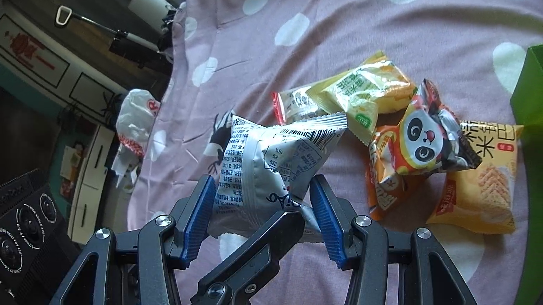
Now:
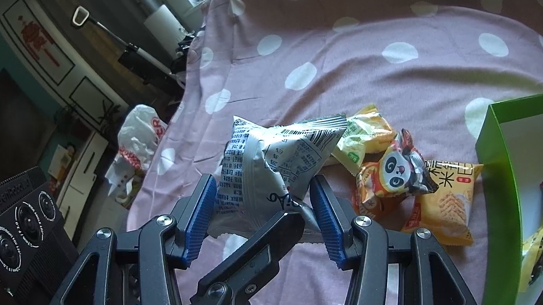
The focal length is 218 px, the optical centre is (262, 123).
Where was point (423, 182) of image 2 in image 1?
[460, 154]
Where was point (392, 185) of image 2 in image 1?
[419, 158]
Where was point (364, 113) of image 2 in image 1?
[372, 63]
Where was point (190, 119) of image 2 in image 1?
[178, 96]
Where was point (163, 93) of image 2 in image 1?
[162, 75]
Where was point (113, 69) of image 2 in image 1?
[108, 59]
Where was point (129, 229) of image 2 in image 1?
[129, 227]
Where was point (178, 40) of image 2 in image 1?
[162, 16]
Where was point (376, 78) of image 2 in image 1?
[381, 22]
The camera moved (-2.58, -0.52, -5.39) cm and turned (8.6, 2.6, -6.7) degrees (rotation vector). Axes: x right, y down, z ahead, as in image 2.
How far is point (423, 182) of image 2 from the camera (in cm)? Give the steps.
In image 1: (460, 154)
Lens distortion: too large to triangulate
Depth by eye ≈ 14.4 cm
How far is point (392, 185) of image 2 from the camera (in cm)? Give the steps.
In image 1: (419, 158)
Lens distortion: too large to triangulate
Depth by eye ≈ 16.3 cm
